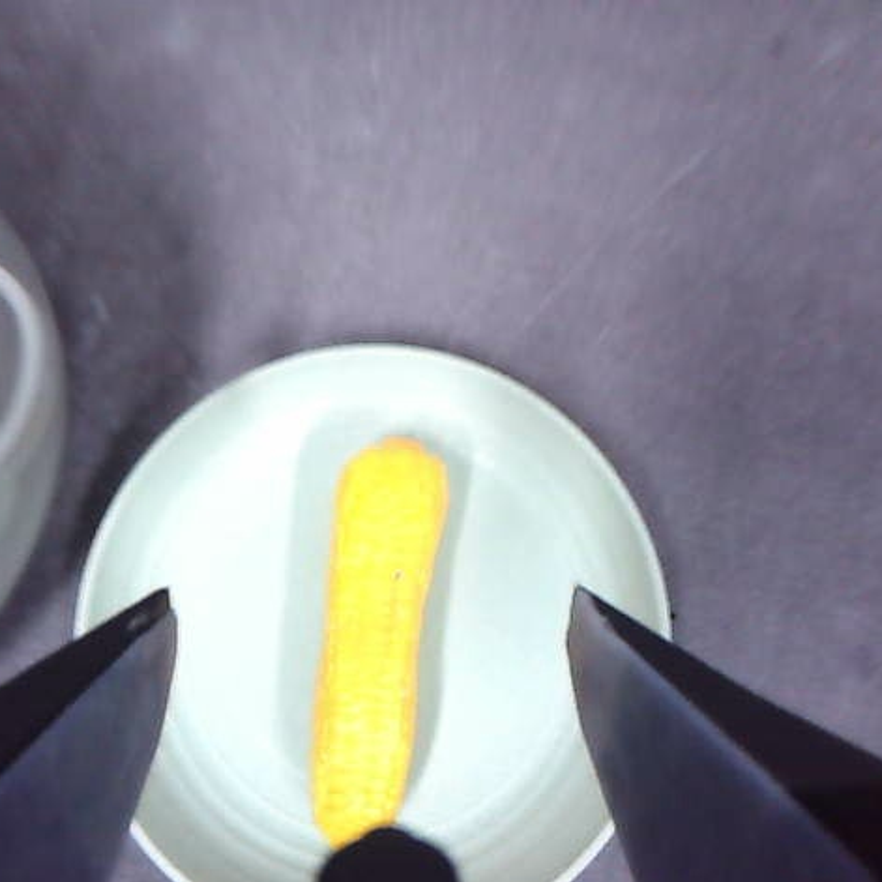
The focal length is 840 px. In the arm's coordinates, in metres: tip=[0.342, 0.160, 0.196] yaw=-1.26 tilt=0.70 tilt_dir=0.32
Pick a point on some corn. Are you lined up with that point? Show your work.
Corn: pixel (390, 504)
Where the gripper would land, going straight down: (373, 672)
Error right in the picture ≈ 0.005 m
Error up in the picture ≈ 0.053 m
Picture right, in the arm's axes = (cos(yaw), sin(yaw)) = (cos(-1.26), sin(-1.26)) = (0.306, -0.952)
Picture up, in the arm's axes = (-sin(yaw), cos(yaw)) = (0.952, 0.306)
Move = error right * picture right + error up * picture up = 0.005 * (0.306, -0.952) + 0.053 * (0.952, 0.306) = (0.052, 0.011) m
New position = tip + move = (0.342, 0.160) + (0.052, 0.011) = (0.394, 0.171) m
Length of the move = sqrt(0.052^2 + 0.011^2) = 0.053 m
Lined up (within 0.02 m)? 0.053 >= 0.02, so no
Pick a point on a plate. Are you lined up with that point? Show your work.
Plate: pixel (220, 515)
Where the gripper would land, going straight down: (373, 672)
Error right in the picture ≈ -0.058 m
Error up in the picture ≈ 0.058 m
Picture right, in the arm's axes = (cos(yaw), sin(yaw)) = (cos(-1.26), sin(-1.26)) = (0.306, -0.952)
Picture up, in the arm's axes = (-sin(yaw), cos(yaw)) = (0.952, 0.306)
Move = error right * picture right + error up * picture up = -0.058 * (0.306, -0.952) + 0.058 * (0.952, 0.306) = (0.037, 0.073) m
New position = tip + move = (0.342, 0.160) + (0.037, 0.073) = (0.379, 0.233) m
Length of the move = sqrt(0.037^2 + 0.073^2) = 0.082 m
Lined up (within 0.02 m)? 0.082 >= 0.02, so no
